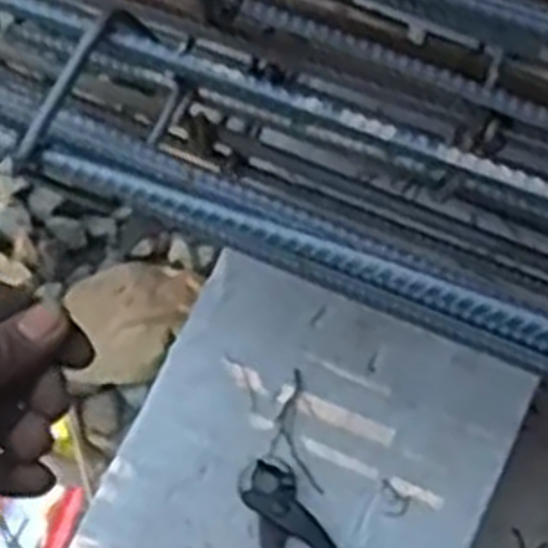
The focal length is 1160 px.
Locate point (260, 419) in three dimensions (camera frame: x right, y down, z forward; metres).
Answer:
(-0.007, 0.082, 0.648)

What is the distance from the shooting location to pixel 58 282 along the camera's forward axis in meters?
0.776

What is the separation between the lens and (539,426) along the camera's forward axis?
0.736 meters

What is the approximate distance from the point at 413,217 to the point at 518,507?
0.705ft

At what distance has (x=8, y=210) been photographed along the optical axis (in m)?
0.765

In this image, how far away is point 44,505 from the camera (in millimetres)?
687

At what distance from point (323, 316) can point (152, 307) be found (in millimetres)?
129

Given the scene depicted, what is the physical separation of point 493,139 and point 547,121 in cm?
2.3

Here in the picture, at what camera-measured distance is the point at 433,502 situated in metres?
0.630

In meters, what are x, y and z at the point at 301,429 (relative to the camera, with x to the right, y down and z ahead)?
(0.016, 0.087, 0.644)

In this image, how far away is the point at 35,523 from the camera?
26.89 inches

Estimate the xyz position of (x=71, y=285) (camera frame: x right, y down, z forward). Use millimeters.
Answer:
(-135, 8, 771)

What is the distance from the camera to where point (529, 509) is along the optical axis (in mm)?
710

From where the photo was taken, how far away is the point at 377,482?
0.633 metres

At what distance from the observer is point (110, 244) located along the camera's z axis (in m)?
0.784
